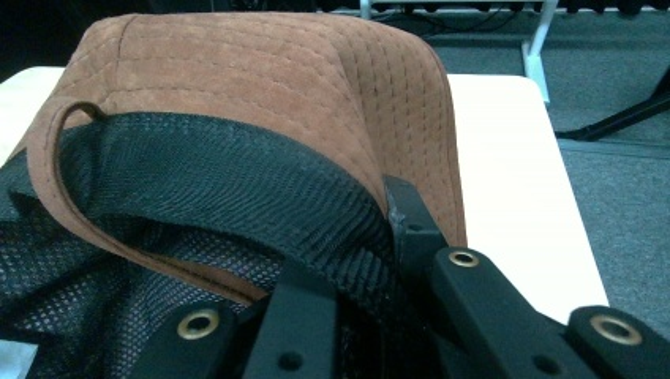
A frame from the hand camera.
- How far is pixel (511, 19) from where the picture was taken?
- In this image, the depth of pixel (511, 19) is roughly 1.85 metres.
- Say whether pixel (639, 70) is located less than 0.9 metres from the camera that shot this. Yes or no?
- No
- How far do you reckon pixel (19, 122) is from pixel (601, 248)?
- The distance from pixel (19, 122) to pixel (601, 248) is 1.27 metres.
- Tell me the distance from the viewpoint to pixel (566, 144).
- Seen from the camera, pixel (566, 144) lies at a depth of 1.19 metres.
